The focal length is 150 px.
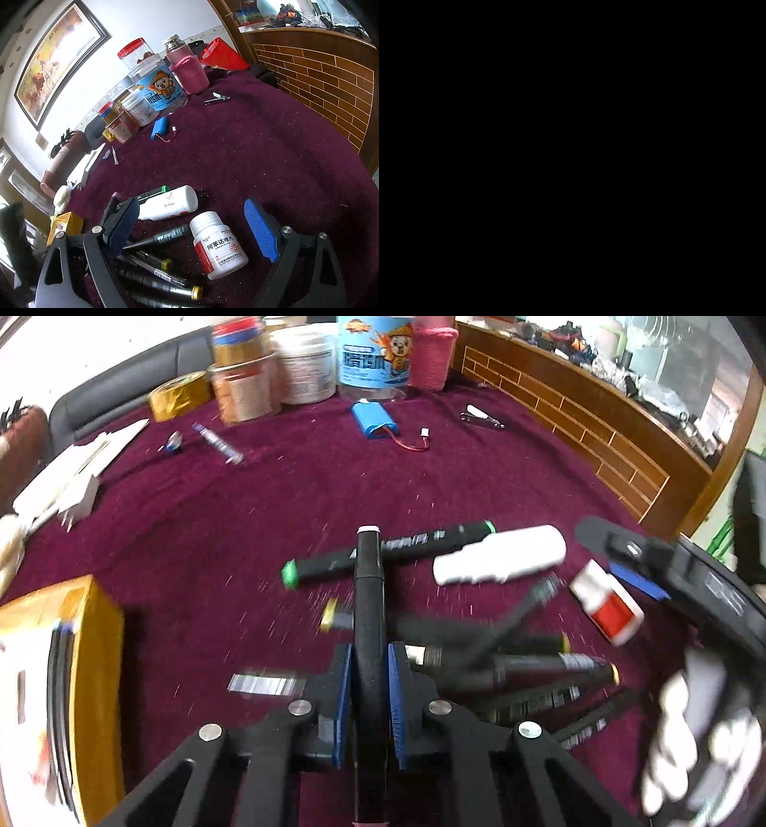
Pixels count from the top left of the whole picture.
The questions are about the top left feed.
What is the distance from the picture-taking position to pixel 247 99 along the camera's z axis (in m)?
0.235

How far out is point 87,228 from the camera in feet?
0.792

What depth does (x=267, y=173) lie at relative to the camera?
0.140 metres

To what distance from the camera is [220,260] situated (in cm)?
8.2

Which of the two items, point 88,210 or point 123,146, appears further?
point 123,146

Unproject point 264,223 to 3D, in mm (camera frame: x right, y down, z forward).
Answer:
(47, 40, 77)

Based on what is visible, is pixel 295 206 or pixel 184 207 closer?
pixel 295 206

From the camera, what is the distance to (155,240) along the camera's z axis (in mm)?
137

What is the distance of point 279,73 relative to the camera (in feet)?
2.361

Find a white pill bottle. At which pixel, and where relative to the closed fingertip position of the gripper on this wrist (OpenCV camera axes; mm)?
(217,246), offset (18, 26, -39)

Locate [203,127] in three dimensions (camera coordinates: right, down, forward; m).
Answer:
(0.023, -0.059, 0.257)

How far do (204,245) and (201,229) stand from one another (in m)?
0.015

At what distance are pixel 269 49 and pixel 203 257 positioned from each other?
110.1cm

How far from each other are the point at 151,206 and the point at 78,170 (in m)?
0.643

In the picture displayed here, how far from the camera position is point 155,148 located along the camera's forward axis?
29.7cm

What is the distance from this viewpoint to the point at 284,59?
0.570m

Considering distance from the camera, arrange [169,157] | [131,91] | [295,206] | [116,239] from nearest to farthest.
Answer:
1. [116,239]
2. [295,206]
3. [169,157]
4. [131,91]

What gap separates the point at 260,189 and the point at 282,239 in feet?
0.253
